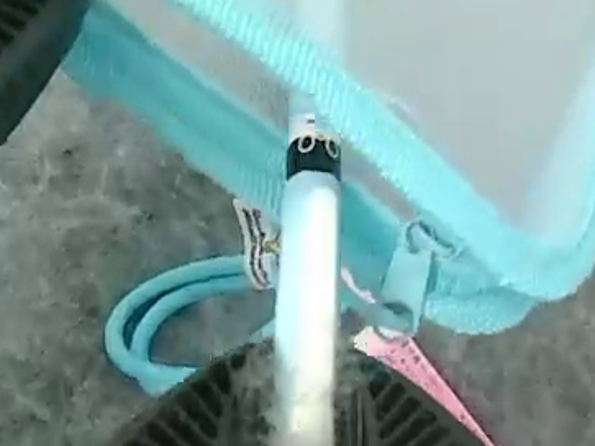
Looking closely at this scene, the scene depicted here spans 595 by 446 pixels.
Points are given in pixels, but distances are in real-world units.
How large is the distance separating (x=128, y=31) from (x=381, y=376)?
80mm

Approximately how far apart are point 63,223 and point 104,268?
0.019 m

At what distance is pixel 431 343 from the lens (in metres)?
0.241

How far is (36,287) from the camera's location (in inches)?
9.57

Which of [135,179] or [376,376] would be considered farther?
[135,179]

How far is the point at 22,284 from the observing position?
0.243 meters

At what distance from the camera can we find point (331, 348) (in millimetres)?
125

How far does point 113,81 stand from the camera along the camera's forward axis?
0.493ft

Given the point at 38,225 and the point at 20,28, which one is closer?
the point at 20,28

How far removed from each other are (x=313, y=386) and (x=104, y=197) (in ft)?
0.475

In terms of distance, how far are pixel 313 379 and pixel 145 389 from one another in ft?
0.414

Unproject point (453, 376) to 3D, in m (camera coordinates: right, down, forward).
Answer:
(0.051, 0.051, 0.240)

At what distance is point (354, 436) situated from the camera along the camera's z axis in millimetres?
118

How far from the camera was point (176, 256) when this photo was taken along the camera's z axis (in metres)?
0.244

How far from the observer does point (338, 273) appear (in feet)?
0.439

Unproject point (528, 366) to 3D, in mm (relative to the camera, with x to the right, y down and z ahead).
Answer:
(77, 48, 240)

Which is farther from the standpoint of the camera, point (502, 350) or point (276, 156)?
point (502, 350)
